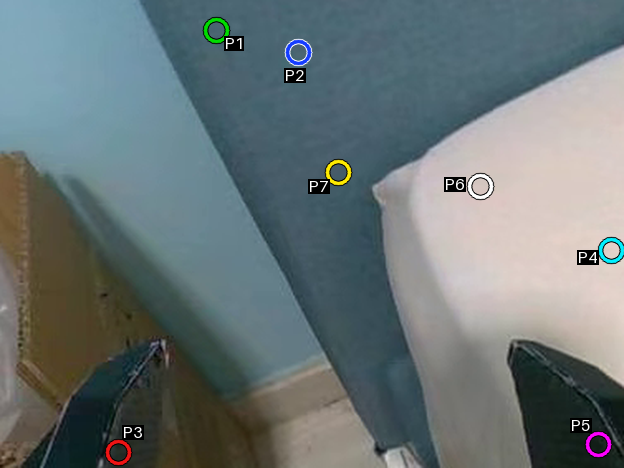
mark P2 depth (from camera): 14.0 inches
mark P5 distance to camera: 3.3 inches
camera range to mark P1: 13.4 inches
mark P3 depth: 3.2 inches
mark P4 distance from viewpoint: 10.1 inches
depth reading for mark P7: 16.0 inches
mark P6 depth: 12.4 inches
